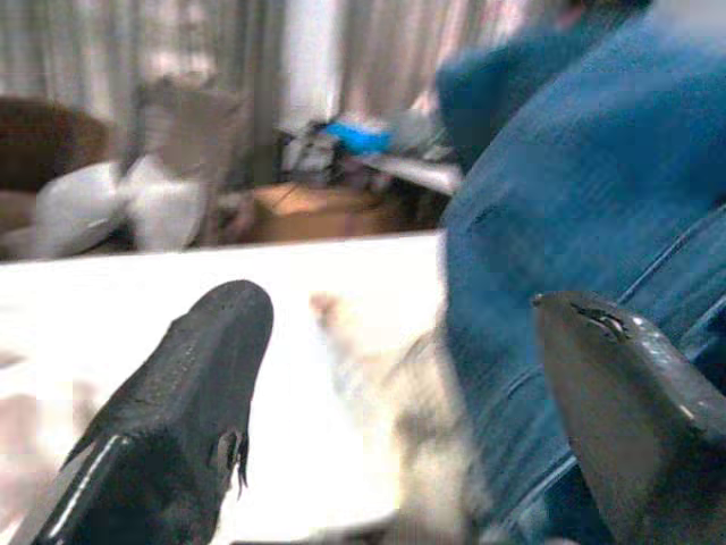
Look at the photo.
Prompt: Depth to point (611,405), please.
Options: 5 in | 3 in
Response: 3 in

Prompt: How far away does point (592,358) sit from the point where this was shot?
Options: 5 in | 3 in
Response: 3 in

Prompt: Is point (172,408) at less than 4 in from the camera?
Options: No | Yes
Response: Yes

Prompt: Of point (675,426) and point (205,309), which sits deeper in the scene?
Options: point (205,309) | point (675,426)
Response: point (205,309)

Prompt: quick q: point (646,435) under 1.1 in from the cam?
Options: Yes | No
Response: No

